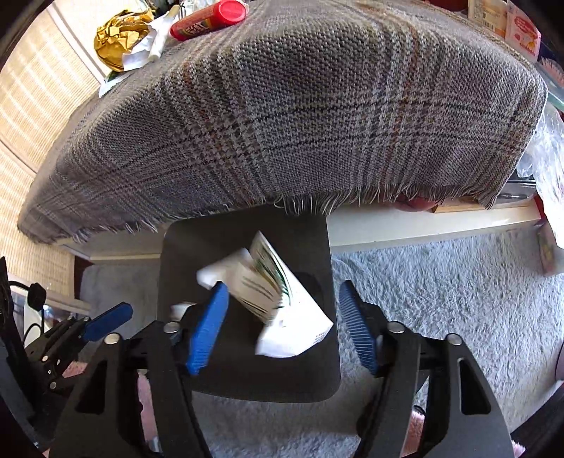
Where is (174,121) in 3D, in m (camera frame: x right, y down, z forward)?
(-0.067, -0.068, 0.110)

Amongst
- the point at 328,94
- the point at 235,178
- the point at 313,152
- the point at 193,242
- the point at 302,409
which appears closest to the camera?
the point at 328,94

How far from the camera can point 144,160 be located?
139mm

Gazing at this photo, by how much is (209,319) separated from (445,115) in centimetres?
17.8

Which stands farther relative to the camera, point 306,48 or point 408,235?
point 408,235

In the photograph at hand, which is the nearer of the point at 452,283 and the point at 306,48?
the point at 306,48

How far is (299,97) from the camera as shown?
4.01 inches

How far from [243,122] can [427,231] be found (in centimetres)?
38.0

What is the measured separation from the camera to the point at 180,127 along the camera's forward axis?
0.12 metres

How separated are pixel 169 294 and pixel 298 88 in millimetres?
227

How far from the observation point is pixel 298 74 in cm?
8.8

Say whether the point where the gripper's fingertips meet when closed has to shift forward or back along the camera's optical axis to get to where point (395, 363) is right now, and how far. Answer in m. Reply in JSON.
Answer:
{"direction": "back", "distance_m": 0.077}

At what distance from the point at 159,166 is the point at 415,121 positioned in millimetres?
189

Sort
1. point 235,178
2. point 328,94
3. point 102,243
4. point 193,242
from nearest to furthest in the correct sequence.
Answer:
point 328,94, point 235,178, point 193,242, point 102,243

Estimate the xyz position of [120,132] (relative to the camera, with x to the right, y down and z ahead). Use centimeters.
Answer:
(-11.3, -6.9, 10.9)

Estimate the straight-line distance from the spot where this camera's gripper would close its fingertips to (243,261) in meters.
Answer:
0.04

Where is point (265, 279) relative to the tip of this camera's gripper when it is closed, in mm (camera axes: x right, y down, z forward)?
(-11, -7, 2)

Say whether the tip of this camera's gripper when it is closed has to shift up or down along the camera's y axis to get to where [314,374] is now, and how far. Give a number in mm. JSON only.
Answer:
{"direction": "down", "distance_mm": 80}

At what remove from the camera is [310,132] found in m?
0.12

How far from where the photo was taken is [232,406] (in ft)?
1.09

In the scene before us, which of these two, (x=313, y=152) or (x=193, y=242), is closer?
(x=313, y=152)

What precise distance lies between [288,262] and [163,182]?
0.13m

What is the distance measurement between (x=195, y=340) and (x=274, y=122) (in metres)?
0.12

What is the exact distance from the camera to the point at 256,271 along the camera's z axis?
0.14 metres

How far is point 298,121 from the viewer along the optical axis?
0.12 m

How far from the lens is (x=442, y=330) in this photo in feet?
0.99

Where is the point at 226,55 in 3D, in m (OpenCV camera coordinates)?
(-0.028, -0.088, 0.079)
